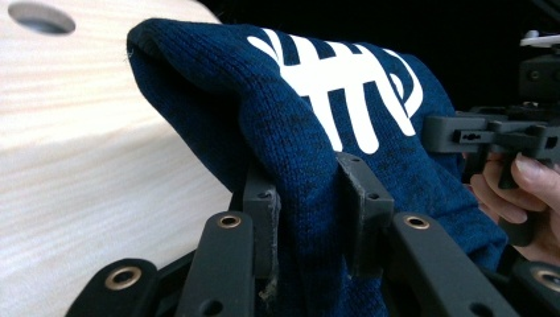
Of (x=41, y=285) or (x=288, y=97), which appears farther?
(x=41, y=285)

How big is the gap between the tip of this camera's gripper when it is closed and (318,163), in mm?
26

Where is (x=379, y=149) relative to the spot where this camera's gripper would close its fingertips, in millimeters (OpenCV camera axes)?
(41, -12, 32)

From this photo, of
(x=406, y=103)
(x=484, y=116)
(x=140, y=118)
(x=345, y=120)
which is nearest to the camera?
(x=345, y=120)

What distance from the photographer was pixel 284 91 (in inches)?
3.50

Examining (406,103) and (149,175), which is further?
(149,175)

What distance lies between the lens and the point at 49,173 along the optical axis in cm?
19.3

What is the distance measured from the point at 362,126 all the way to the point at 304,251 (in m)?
0.083

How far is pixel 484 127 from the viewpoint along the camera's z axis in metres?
0.196

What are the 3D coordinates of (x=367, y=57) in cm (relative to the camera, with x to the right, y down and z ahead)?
(5.2, -6.0, 17.0)

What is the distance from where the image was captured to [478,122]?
193mm

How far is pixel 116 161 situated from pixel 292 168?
0.191m

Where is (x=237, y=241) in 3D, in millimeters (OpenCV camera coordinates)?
(-9, 18, 63)

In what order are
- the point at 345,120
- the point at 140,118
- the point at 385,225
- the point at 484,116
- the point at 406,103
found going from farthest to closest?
the point at 140,118 → the point at 484,116 → the point at 406,103 → the point at 345,120 → the point at 385,225

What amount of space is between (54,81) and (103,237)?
0.148 m

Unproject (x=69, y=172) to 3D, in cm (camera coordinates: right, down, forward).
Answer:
(-14.8, 1.0, 20.0)

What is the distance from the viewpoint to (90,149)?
218 mm

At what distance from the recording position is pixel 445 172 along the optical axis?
0.184m

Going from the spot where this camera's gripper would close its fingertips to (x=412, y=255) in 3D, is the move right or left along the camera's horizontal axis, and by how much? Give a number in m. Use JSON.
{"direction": "right", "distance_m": 0.018}

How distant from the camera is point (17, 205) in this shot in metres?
0.173

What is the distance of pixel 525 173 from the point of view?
208mm

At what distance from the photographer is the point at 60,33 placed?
280 millimetres

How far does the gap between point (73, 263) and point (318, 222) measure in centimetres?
16.3

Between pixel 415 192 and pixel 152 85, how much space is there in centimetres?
12.7

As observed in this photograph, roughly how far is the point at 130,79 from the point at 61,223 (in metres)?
0.161

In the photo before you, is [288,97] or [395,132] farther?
[395,132]

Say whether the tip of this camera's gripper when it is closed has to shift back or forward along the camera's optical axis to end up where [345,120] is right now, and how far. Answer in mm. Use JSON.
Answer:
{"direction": "forward", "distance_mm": 27}
